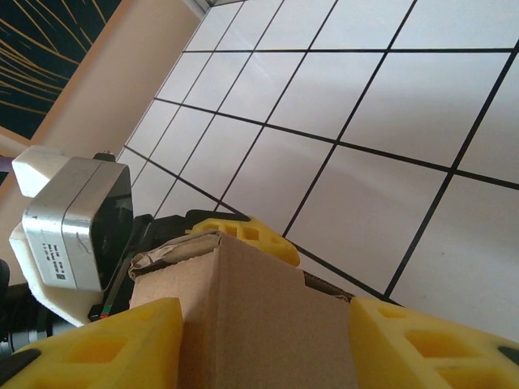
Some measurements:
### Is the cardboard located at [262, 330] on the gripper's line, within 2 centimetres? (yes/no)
Yes

